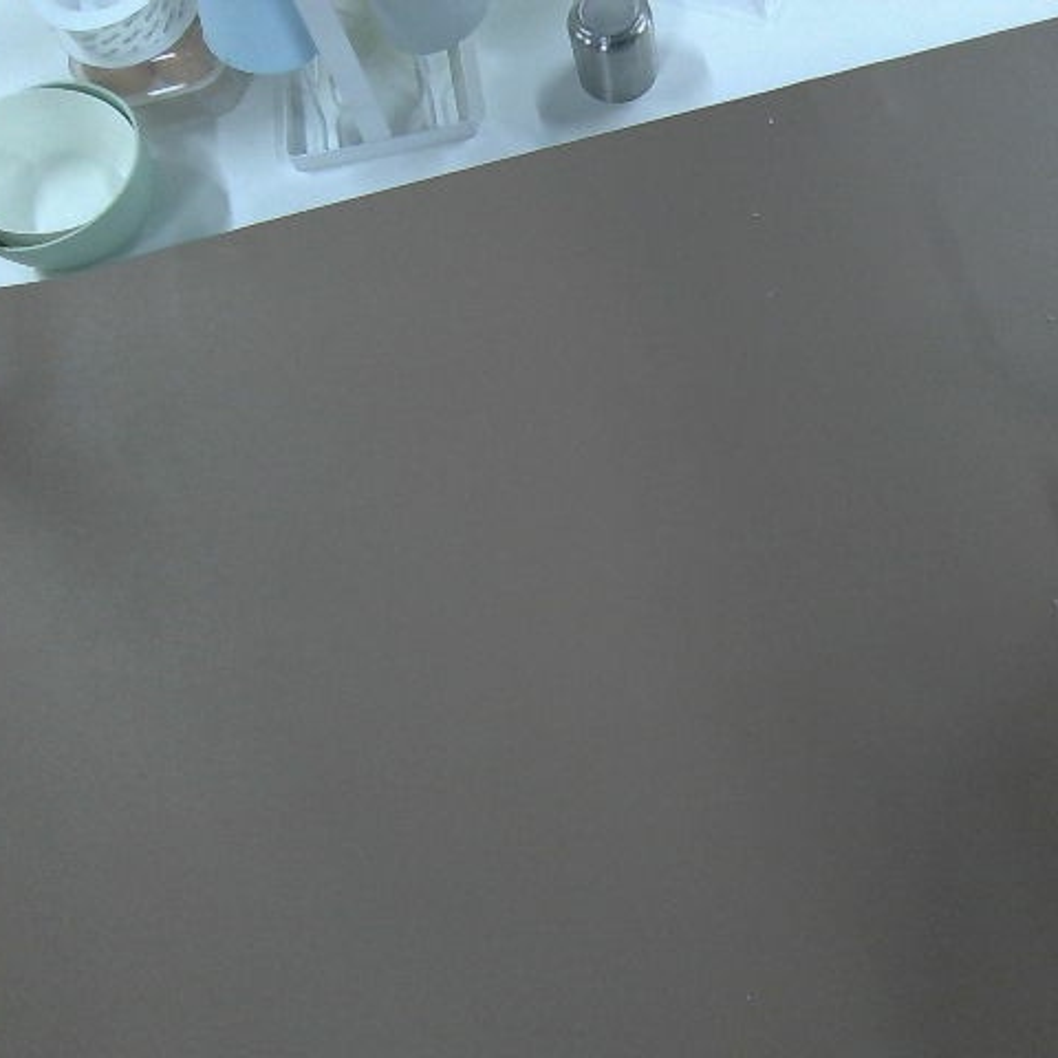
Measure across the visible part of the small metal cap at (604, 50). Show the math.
Real span ≈ 5.3 cm
Edges: (574, 50), (653, 50)
Span in pixels = 653 − 574 = 79 px
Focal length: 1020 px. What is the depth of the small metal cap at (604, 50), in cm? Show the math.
Distance = focal length × real span ÷ span in pixels = 1020 × 5.3 ÷ 79 = 68.4 cm
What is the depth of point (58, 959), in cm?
46.0
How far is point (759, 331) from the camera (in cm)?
53.7
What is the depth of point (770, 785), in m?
0.461
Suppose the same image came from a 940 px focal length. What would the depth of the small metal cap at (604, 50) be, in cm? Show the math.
Distance = focal length × real span ÷ span in pixels = 940 × 5.3 ÷ 79 = 63.1 cm
